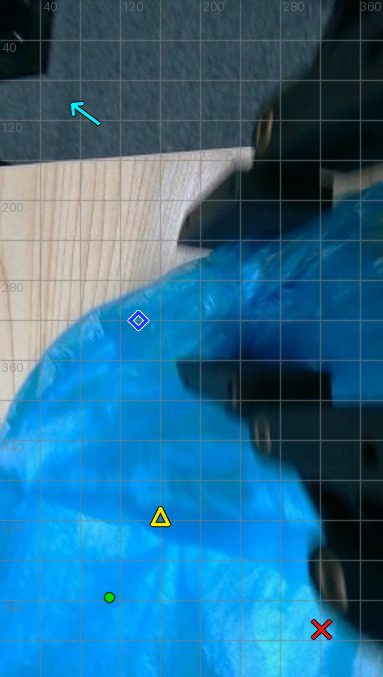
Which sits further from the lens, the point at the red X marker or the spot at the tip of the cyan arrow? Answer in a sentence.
Out of the spot at the tip of the cyan arrow and the point at the red X marker, the one further from the camera is the spot at the tip of the cyan arrow.

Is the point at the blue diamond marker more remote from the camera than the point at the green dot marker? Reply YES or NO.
NO

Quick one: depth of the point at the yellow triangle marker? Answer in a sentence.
The photo places the point at the yellow triangle marker at a depth of 10.9 cm.

